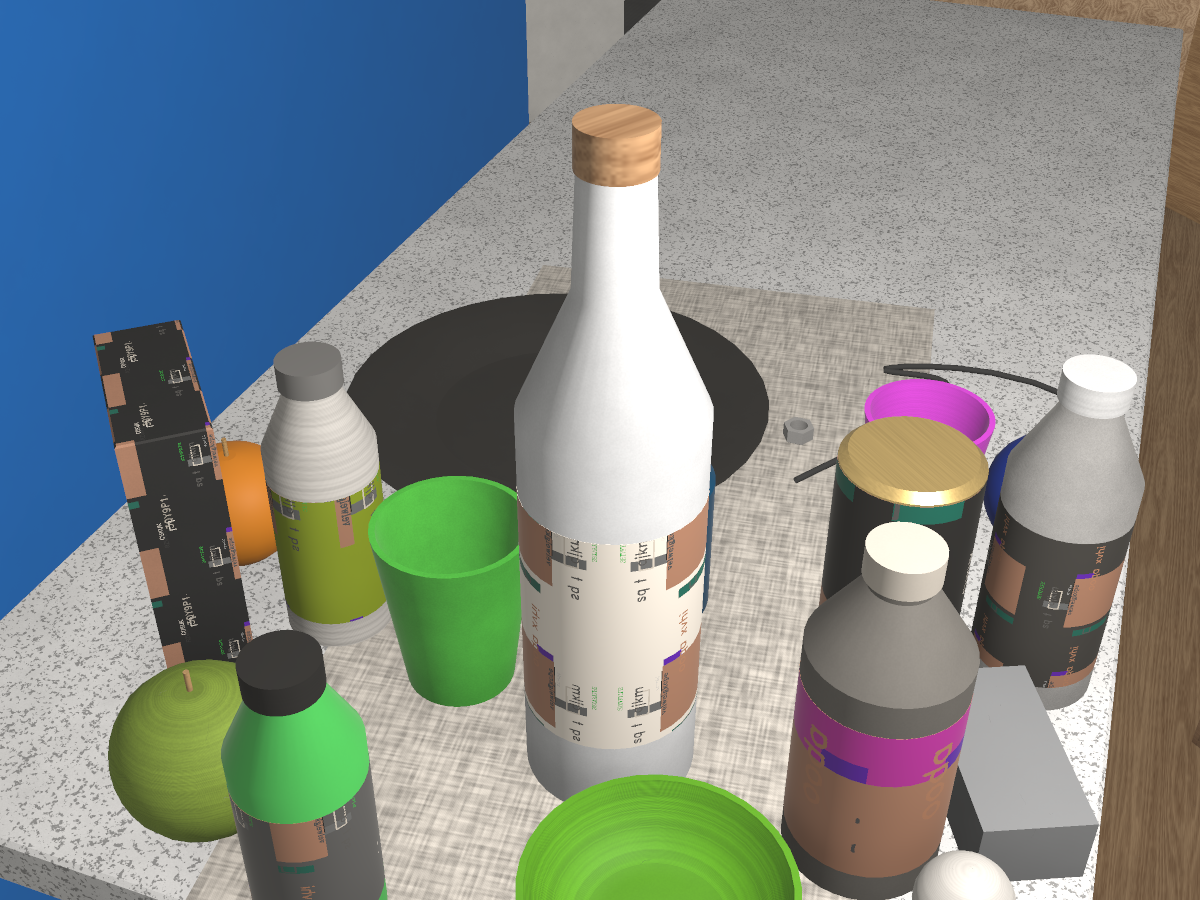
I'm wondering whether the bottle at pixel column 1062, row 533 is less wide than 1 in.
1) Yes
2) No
2) No
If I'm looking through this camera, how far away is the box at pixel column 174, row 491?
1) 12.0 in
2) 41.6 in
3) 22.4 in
3) 22.4 in
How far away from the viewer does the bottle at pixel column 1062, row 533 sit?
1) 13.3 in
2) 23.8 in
2) 23.8 in
